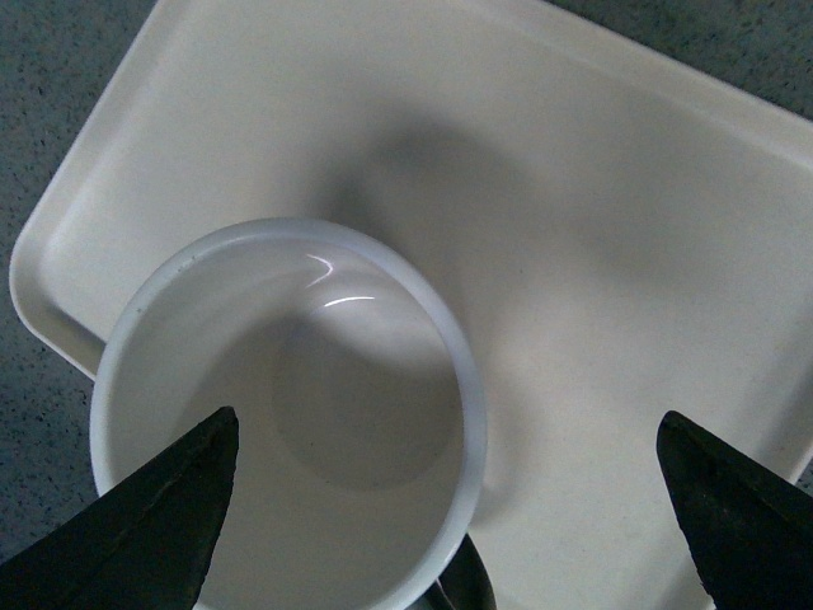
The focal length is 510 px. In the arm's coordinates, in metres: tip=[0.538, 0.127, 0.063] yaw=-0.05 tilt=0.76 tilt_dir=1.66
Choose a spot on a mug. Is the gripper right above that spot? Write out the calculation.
Mug: at (288, 320)
Going straight down, the gripper lands at: (448, 424)
Gap right in the image: about -0.066 m
Gap up in the image: about 0.040 m
Image right, in the arm's axes = (cos(yaw), sin(yaw)) = (cos(-0.05), sin(-0.05)) = (0.999, -0.050)
Image up, in the arm's axes = (-sin(yaw), cos(yaw)) = (0.050, 0.999)
Move = gap right * image right + gap up * image up = -0.066 * (0.999, -0.050) + 0.040 * (0.050, 0.999) = (-0.064, 0.043) m
Goal = tip + move = (0.538, 0.127) + (-0.064, 0.043) = (0.474, 0.170) m
Distance to move = sqrt((-0.064)^2 + 0.043^2) = 0.077 m
Lined up (within 0.02 m)? 0.077 >= 0.02, so no
